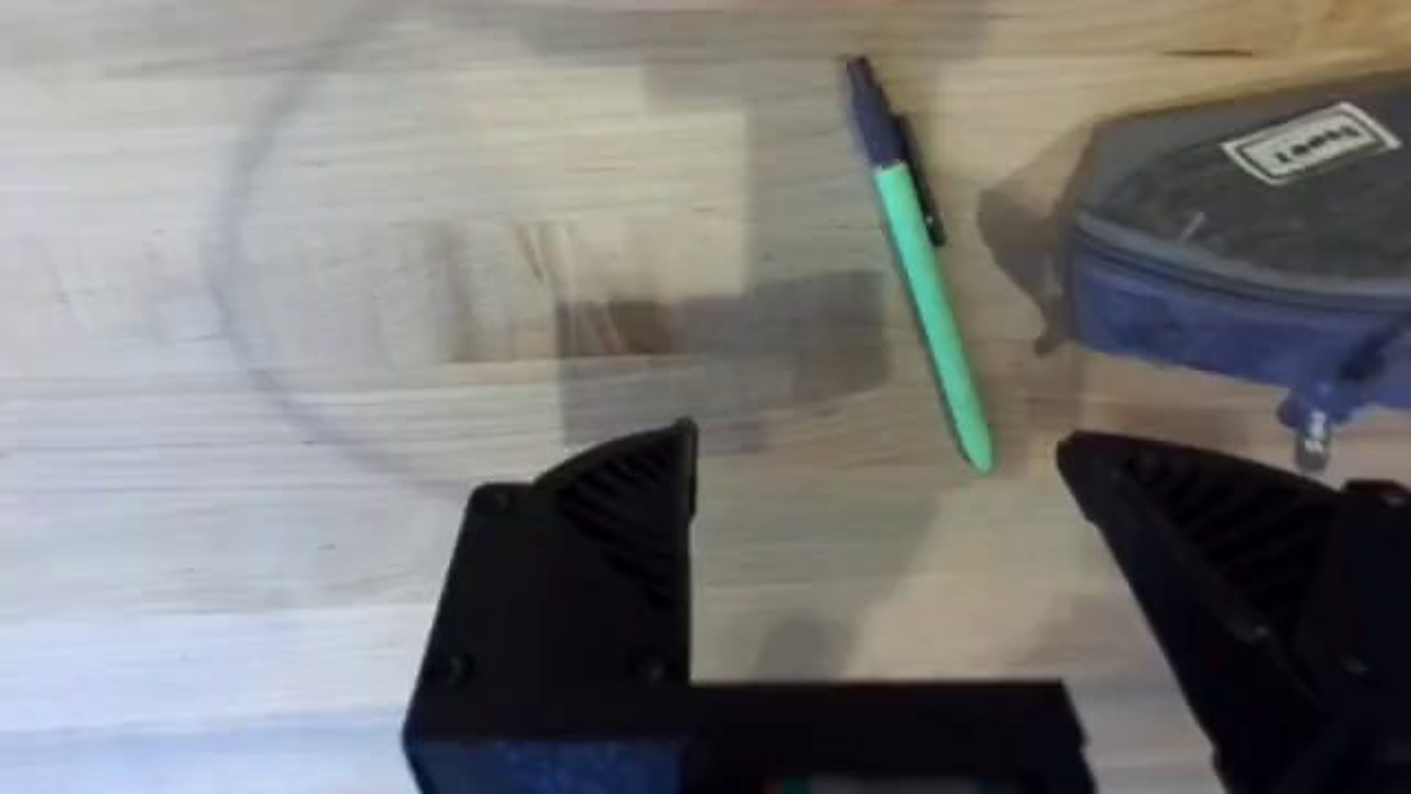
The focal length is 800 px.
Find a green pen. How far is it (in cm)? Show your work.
Pixel: (913, 219)
Edge pixels: (861, 58), (991, 466)
Span in pixels = √((991 - 861)² + (466 - 58)²) = 428 px
True span ≈ 14.4 cm
Distance from the camera = focal length · true span / span in pixels = 800 · 14.4 / 428 = 26.9 cm
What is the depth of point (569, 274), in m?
0.26
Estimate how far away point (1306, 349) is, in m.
0.21
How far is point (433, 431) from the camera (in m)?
0.28
